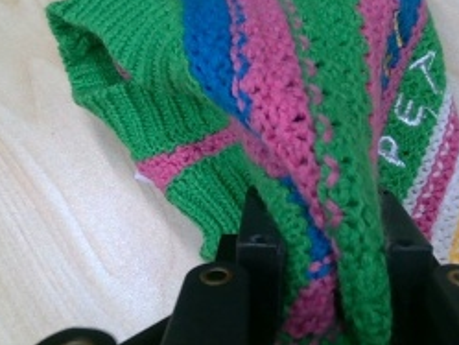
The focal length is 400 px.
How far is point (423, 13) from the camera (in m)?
0.12
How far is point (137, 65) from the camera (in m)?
0.10
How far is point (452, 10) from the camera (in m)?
0.15
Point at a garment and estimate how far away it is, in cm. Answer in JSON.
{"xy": [255, 67], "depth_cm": 8.1}
